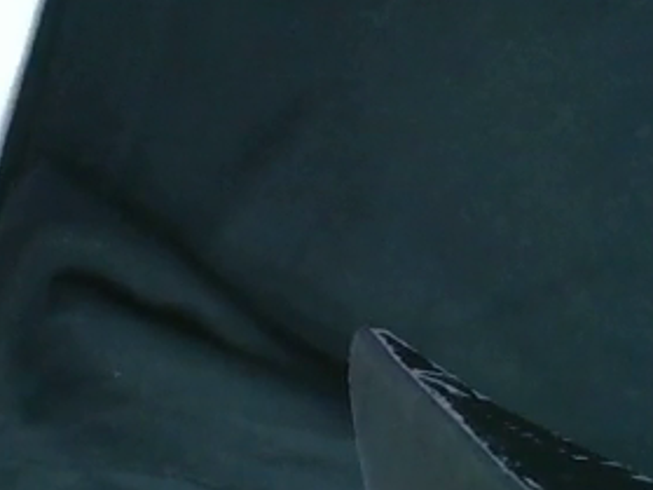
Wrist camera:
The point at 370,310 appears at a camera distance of 22.9 cm.
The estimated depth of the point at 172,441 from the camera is 23.5 cm.
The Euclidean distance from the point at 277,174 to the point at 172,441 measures 7.5 cm.
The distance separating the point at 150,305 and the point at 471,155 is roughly 8.3 cm.
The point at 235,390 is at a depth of 23.2 cm.
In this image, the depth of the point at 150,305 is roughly 22.0 cm.
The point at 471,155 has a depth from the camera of 21.8 cm.
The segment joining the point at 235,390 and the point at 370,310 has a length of 3.9 cm.
